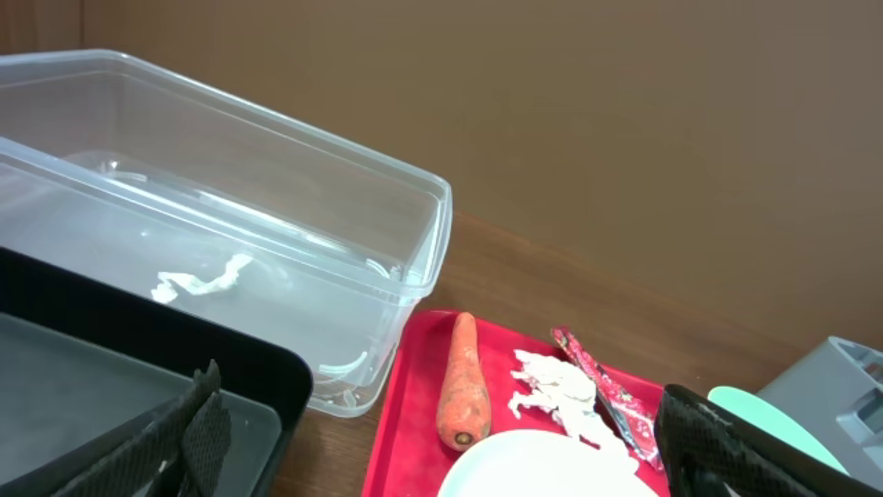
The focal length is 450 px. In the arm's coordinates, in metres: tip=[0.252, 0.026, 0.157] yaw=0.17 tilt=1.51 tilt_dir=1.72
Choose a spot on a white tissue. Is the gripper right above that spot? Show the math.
White tissue: at (218, 283)
Where the gripper would land: below the image
Gap right in the image ≈ -0.114 m
Gap up in the image ≈ 0.205 m
Image right, in the arm's axes = (cos(yaw), sin(yaw)) = (cos(0.17), sin(0.17)) = (0.986, 0.169)
Image up, in the arm's axes = (-sin(yaw), cos(yaw)) = (-0.169, 0.986)
Move = gap right × image right + gap up × image up = -0.114 × (0.986, 0.169) + 0.205 × (-0.169, 0.986) = (-0.147, 0.183) m
Goal = tip + move = (0.252, 0.026) + (-0.147, 0.183) = (0.105, 0.209) m
Length of the move = √((-0.147)² + 0.183²) = 0.235 m
Lined up (within 0.02 m)? 0.235 ≥ 0.02, so no
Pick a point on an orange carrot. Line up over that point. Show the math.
Orange carrot: at (464, 402)
Where the gripper would land: below the image
Gap right in the image ≈ 0.068 m
Gap up in the image ≈ 0.135 m
Image right, in the arm's axes = (cos(yaw), sin(yaw)) = (cos(0.17), sin(0.17)) = (0.986, 0.169)
Image up, in the arm's axes = (-sin(yaw), cos(yaw)) = (-0.169, 0.986)
Move = gap right × image right + gap up × image up = 0.068 × (0.986, 0.169) + 0.135 × (-0.169, 0.986) = (0.044, 0.145) m
Goal = tip + move = (0.252, 0.026) + (0.044, 0.145) = (0.296, 0.171) m
Length of the move = √(0.044² + 0.145²) = 0.152 m
Lined up already (within 0.02 m)? 0.152 ≥ 0.02, so no
